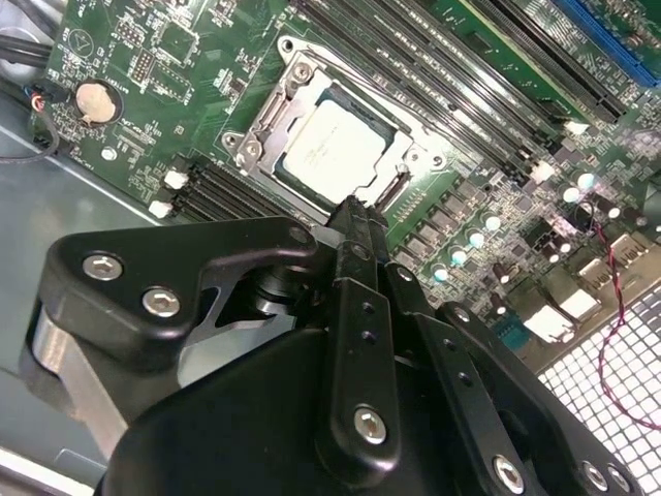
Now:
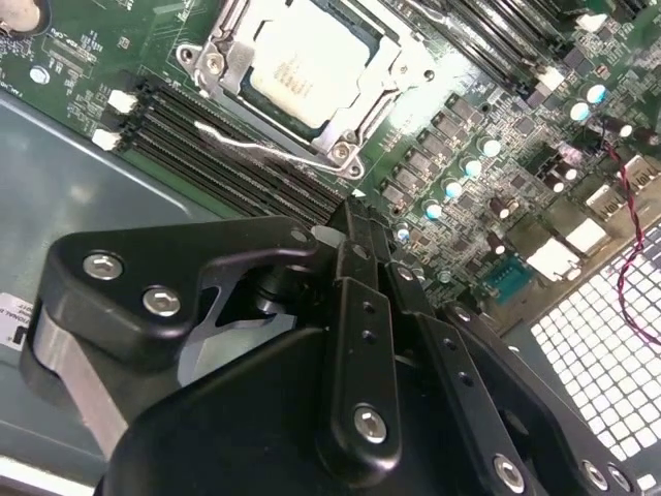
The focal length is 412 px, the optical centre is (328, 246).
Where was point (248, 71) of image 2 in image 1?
[281, 156]
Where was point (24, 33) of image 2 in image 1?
[101, 123]
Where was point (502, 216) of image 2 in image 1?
[503, 281]
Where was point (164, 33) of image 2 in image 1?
[213, 123]
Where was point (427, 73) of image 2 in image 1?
[435, 159]
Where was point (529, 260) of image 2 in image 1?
[526, 323]
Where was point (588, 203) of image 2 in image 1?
[581, 273]
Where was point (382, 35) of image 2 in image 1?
[396, 130]
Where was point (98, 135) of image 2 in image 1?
[154, 206]
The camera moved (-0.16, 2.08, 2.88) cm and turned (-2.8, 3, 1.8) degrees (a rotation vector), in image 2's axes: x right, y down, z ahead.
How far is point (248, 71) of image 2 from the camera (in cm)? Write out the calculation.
In image 1: (281, 156)
Lens distortion: small
Without the rotation = (281, 156) rotated by (2.8, -3, -1.8) degrees = (255, 136)
Parallax in y = 136 - 71 = 65 px
Pixels from centre = 136 - 246 = -110 px
Depth = (focal length · move down - pixels from centre · move ahead) / parallax = (412 · 2.08 - (-110) · 2.88) / 65 = (856.96 - (-316.8)) / 65 = 1173.76 / 65 = 18.1 cm
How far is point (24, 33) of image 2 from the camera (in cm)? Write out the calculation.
In image 1: (101, 123)
Lens distortion: small
Without the rotation = (101, 123) rotated by (2.8, -3, -1.8) degrees = (64, 104)
Parallax in y = 104 - 33 = 71 px
Pixels from centre = 104 - 246 = -142 px
Depth = (focal length · move down - pixels from centre · move ahead) / parallax = (412 · 2.08 - (-142) · 2.88) / 71 = (856.96 - (-408.96)) / 71 = 1265.92 / 71 = 17.8 cm
